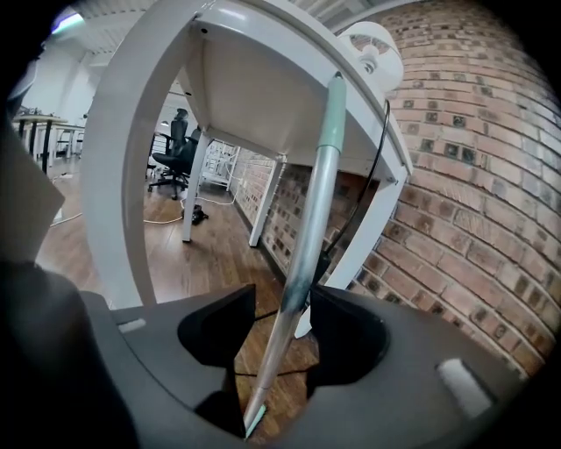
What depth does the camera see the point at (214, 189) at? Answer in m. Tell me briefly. From the viewpoint of this photo, the point at (214, 189) is 2.08 meters away.
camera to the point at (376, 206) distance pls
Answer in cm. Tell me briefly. The point at (376, 206) appears at a camera distance of 34 centimeters.
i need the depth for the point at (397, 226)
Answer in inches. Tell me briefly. The point at (397, 226) is at a depth of 13 inches.
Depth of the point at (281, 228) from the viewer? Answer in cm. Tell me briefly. The point at (281, 228) lies at roughly 80 centimeters from the camera.
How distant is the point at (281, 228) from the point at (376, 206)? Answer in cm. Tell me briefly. The point at (281, 228) lies at a distance from the point at (376, 206) of about 55 centimeters.
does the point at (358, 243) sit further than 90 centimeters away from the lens no
